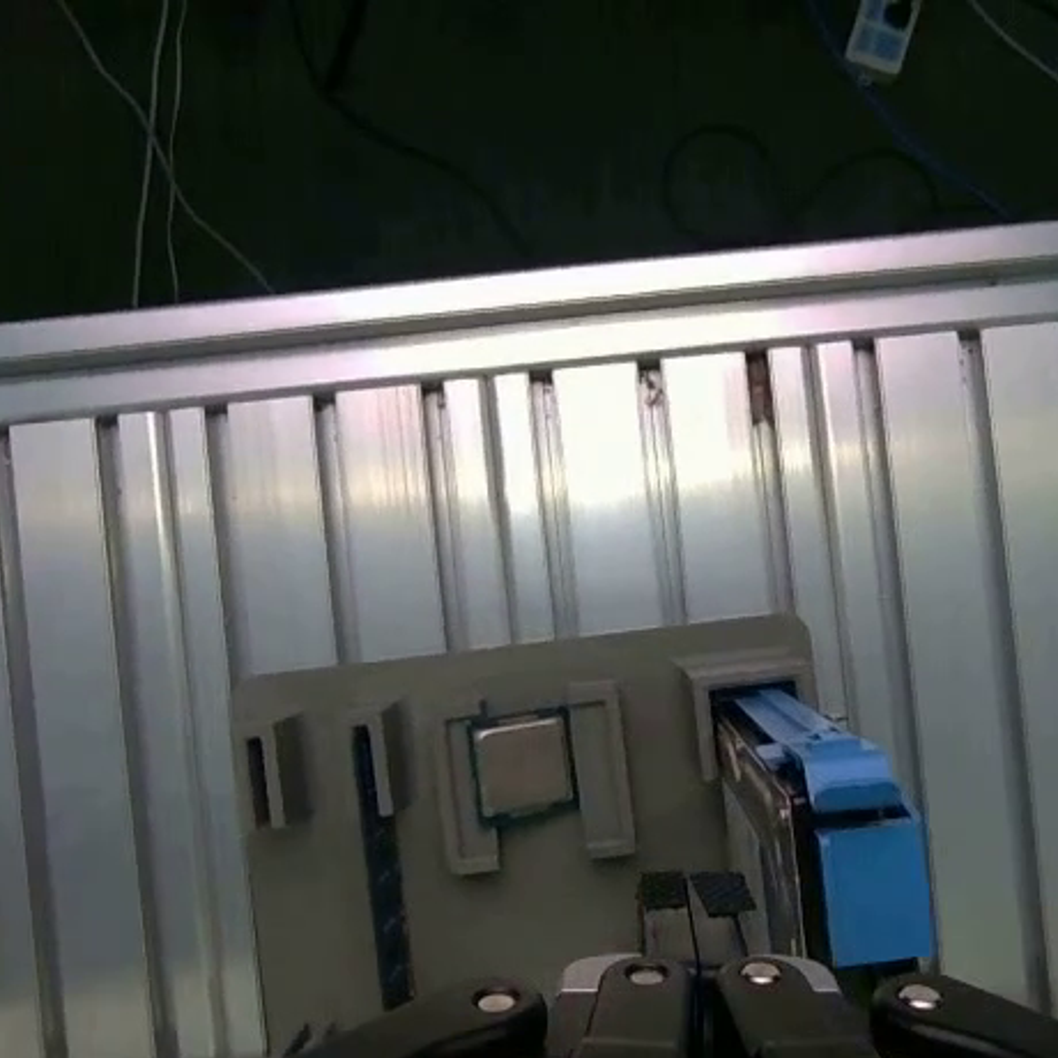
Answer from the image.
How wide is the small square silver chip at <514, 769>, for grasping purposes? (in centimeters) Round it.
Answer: Best guess: 3 cm.
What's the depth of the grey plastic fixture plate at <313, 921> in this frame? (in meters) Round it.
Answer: The grey plastic fixture plate at <313, 921> sits about 0.32 m away.
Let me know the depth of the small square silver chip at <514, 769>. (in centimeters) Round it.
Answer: Looks like 31 cm.
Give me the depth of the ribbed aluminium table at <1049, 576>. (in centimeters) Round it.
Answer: That's 34 cm.
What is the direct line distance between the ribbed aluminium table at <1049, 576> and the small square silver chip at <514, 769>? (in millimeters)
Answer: About 208 mm apart.
